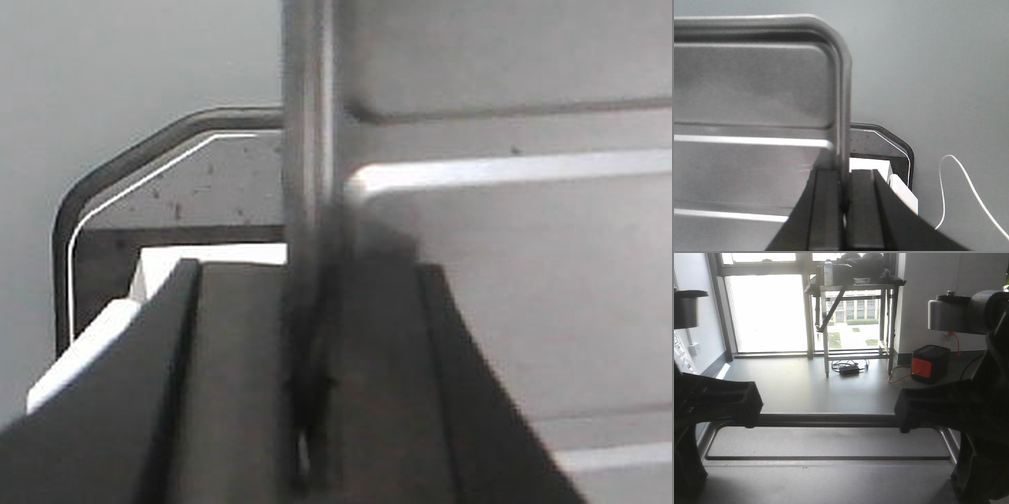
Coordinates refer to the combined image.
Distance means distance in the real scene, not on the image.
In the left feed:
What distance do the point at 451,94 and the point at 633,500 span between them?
0.070 meters

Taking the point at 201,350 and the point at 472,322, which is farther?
the point at 472,322

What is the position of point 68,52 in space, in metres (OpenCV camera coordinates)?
(-0.235, -0.174, 0.869)

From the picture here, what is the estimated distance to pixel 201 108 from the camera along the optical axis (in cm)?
90.3

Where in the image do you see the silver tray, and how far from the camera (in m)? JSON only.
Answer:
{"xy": [642, 38], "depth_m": 0.130}

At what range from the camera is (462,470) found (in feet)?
0.274

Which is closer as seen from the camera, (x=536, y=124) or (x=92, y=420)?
(x=92, y=420)

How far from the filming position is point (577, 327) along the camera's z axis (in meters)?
0.140

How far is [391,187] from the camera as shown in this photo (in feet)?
0.421

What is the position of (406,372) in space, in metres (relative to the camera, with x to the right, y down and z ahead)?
(0.007, 0.011, 0.097)

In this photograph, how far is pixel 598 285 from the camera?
0.138 m

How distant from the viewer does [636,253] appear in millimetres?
136

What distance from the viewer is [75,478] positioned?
0.075 metres

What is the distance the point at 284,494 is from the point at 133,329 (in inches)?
0.94

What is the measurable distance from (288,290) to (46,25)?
2.638 feet

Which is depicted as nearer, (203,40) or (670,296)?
(670,296)

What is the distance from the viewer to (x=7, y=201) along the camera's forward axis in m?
0.863

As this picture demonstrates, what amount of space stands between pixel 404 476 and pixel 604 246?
0.062 metres
